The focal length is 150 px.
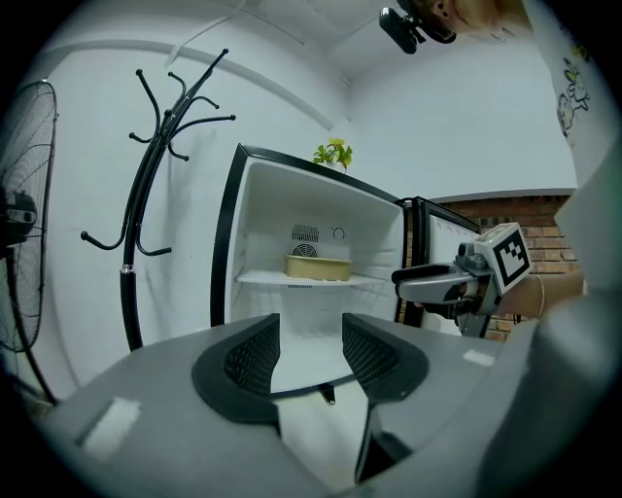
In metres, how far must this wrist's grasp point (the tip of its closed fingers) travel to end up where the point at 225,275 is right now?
0.153

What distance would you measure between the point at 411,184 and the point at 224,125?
1.048 meters

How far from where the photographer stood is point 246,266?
377 mm

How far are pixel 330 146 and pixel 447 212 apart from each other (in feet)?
1.264

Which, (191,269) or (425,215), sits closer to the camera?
(425,215)

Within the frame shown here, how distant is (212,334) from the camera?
6.1cm

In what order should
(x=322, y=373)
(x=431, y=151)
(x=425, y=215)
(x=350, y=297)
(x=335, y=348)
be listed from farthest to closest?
(x=431, y=151), (x=350, y=297), (x=335, y=348), (x=425, y=215), (x=322, y=373)

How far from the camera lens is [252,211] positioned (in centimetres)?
37.3

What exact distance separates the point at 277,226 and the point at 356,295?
0.335 meters

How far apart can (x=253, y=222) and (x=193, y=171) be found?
17.54 inches

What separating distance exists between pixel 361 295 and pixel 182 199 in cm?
77.5

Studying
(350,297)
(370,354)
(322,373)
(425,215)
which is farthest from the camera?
(350,297)

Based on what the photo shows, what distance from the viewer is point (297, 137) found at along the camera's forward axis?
30.90 inches

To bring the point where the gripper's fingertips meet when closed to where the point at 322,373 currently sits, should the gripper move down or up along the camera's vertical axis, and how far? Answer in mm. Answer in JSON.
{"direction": "down", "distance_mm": 237}

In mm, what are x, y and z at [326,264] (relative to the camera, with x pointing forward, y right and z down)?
(319, 29, 40)

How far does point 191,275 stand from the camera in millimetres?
484

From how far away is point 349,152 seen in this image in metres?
0.354

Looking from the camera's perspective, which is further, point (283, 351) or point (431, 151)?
point (431, 151)

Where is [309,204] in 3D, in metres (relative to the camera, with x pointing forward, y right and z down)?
(0.375, -0.008, -0.108)

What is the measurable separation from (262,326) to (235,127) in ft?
2.939

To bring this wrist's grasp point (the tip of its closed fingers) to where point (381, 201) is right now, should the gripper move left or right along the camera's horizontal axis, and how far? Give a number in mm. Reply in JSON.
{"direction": "right", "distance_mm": 152}

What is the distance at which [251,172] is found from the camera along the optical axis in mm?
217

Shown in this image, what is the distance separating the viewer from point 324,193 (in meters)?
0.305

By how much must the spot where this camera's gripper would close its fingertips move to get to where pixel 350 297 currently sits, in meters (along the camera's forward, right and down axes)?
(0.374, 0.123, 0.126)

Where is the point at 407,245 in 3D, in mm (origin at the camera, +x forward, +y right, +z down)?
(340, 245, 0)

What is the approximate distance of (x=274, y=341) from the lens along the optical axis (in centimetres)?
8.7

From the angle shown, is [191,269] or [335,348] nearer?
[335,348]
